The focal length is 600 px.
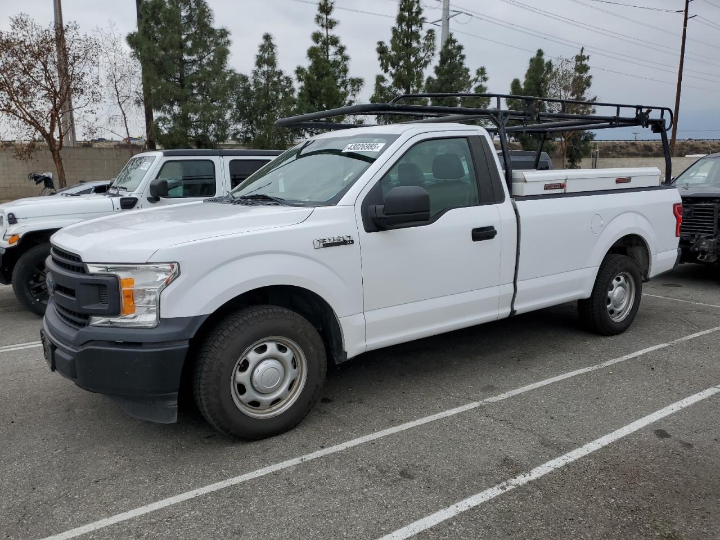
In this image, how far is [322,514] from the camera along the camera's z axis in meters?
2.93

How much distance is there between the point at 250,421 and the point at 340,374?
4.68 ft

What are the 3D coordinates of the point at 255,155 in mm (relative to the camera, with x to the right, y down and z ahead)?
(-1465, -1607, 8367)

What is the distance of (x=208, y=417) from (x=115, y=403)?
0.76m

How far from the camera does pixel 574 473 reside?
3.31 metres

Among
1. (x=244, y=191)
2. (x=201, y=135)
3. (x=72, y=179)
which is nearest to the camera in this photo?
(x=244, y=191)

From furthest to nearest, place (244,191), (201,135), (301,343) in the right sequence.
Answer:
(201,135) > (244,191) > (301,343)

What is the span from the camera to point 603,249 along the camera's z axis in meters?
5.53

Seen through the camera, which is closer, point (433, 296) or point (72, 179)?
point (433, 296)

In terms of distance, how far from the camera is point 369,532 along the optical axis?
9.18 ft

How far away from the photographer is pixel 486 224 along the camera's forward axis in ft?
15.0

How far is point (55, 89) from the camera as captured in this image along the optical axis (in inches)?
709

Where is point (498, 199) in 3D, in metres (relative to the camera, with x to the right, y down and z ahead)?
(1.09, -0.55, 4.71)

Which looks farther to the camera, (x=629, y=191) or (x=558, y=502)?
(x=629, y=191)

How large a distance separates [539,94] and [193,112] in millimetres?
16565

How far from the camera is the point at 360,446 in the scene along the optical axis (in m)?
3.64

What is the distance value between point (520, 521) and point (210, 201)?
3.35 metres

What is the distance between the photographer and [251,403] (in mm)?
3670

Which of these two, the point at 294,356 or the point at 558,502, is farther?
the point at 294,356

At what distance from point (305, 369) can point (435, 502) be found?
119 centimetres

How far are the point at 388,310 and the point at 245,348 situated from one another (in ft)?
3.58

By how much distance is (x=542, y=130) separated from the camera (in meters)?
6.98

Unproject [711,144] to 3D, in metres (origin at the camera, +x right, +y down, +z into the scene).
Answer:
(28.90, -10.28, 48.94)
